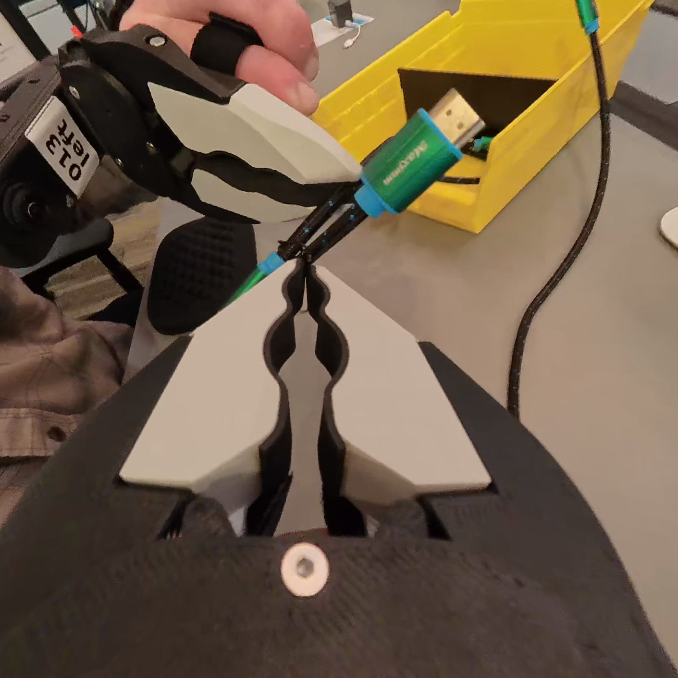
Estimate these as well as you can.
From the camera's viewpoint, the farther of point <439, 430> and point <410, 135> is point <410, 135>.
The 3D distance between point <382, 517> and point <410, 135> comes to 10.1cm.
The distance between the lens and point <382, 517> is 7.4cm.
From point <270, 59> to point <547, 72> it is 47.8cm.
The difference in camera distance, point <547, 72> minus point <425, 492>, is 40.3cm.
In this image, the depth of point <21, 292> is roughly 28.5cm.
